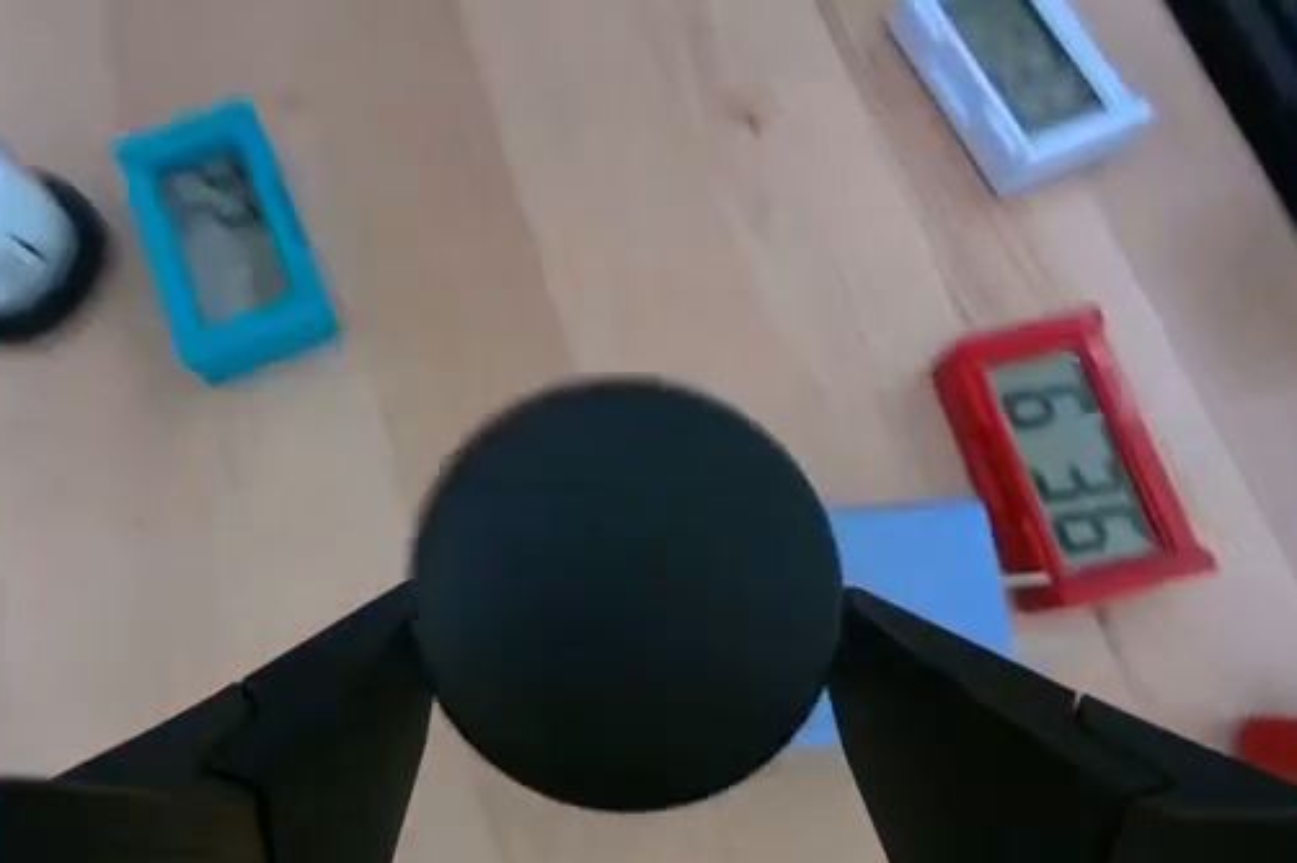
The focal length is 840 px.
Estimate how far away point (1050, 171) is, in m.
0.207
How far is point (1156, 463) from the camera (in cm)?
18.0
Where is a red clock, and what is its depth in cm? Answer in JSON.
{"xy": [1063, 456], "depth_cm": 18.1}
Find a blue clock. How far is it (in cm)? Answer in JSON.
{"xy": [228, 254], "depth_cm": 19.6}
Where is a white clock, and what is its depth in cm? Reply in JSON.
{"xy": [1039, 104], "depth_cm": 20.5}
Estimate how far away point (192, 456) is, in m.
0.195
